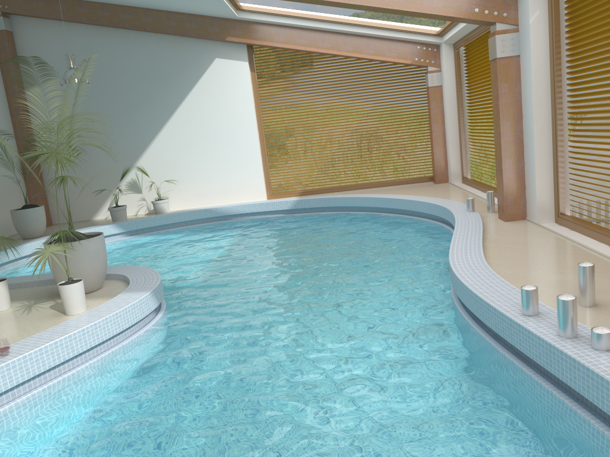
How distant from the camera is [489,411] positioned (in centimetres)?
323

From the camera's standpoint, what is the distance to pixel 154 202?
12.3 m

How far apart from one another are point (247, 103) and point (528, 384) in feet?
33.3

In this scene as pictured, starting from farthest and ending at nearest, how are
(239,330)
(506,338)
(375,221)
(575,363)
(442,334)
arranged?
(375,221) > (239,330) > (442,334) > (506,338) > (575,363)

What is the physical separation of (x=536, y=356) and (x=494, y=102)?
462cm

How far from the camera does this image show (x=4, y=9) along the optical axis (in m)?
12.0

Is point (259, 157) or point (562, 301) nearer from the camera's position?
point (562, 301)

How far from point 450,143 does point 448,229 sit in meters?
3.89

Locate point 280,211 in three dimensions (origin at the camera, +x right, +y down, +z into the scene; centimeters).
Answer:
(-56, -39, 1205)

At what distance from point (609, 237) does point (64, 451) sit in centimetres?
535

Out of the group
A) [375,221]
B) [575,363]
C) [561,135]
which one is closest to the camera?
[575,363]

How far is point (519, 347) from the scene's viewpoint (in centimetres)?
370

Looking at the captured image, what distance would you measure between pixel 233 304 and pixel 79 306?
5.22 ft

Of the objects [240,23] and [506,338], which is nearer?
[506,338]

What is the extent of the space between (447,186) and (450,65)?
2.61 meters

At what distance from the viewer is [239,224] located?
1141 cm

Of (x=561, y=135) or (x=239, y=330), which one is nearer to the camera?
(x=239, y=330)

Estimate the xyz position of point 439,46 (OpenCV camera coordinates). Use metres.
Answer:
(2.96, -3.99, 11.60)

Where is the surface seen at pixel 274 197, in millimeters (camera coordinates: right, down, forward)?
(-737, -752, 12941)

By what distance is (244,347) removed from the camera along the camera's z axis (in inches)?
184

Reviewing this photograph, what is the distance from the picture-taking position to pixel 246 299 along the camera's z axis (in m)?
6.06

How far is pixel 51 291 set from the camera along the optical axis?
253 inches

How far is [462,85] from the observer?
37.5 feet
